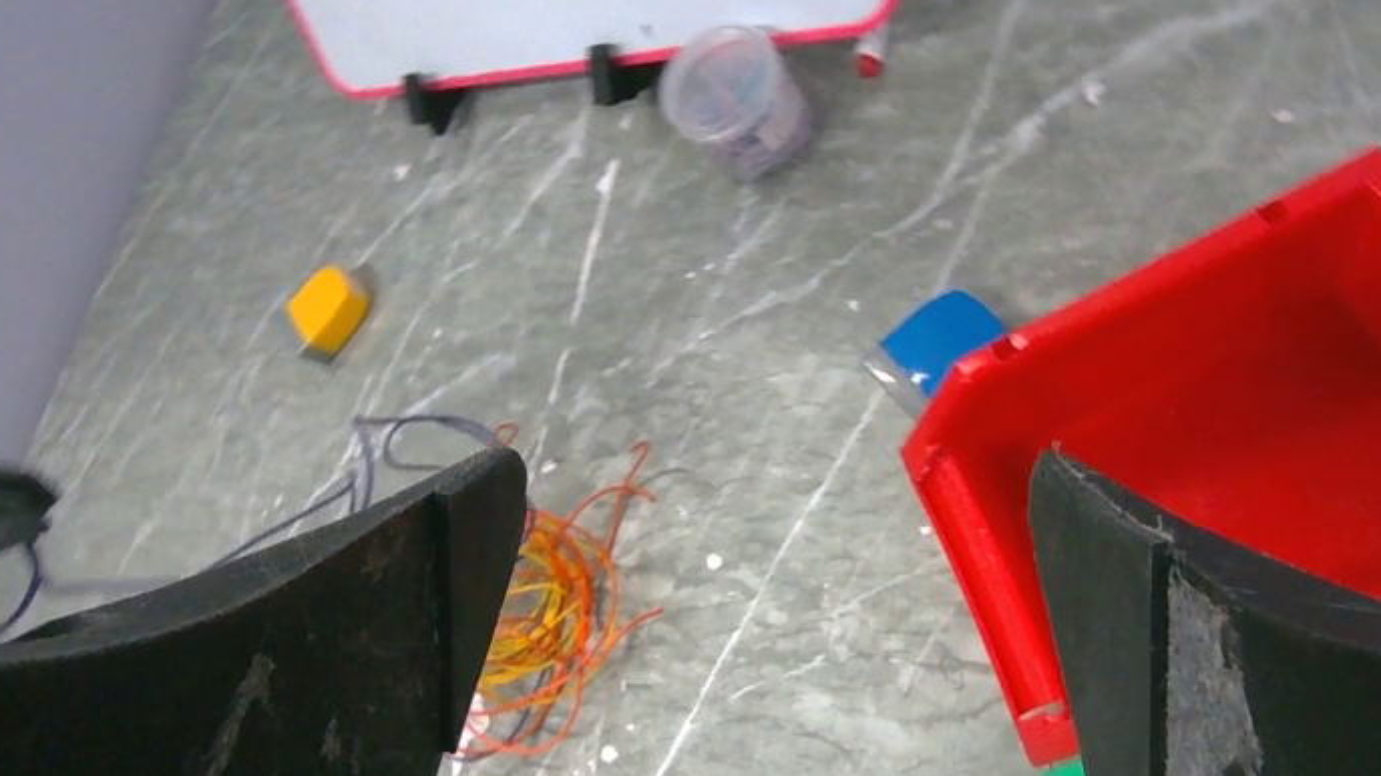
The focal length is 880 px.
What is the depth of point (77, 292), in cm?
70.3
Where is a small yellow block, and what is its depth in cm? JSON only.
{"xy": [332, 300], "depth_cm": 52.9}
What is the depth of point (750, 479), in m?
0.39
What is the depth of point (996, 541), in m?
0.30
